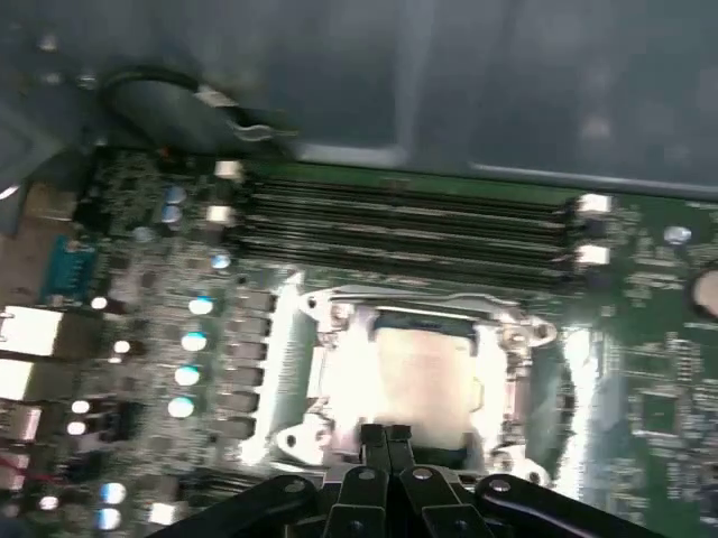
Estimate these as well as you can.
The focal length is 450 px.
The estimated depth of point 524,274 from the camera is 0.181 m.
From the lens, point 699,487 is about 0.162 m away.
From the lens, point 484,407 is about 0.167 m away.
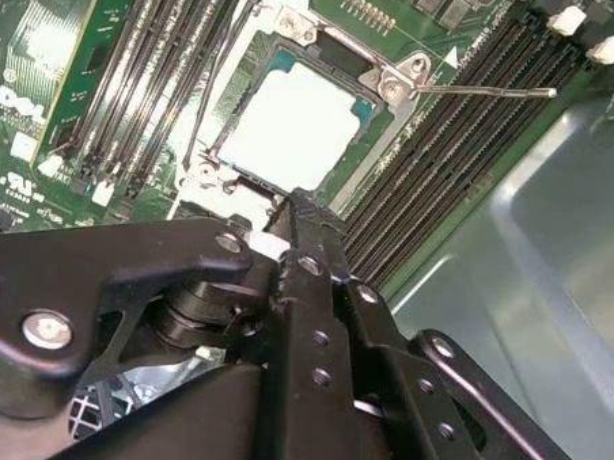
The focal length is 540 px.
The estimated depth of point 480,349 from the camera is 0.209 m.
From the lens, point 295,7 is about 0.203 m away.
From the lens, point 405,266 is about 0.266 m away.
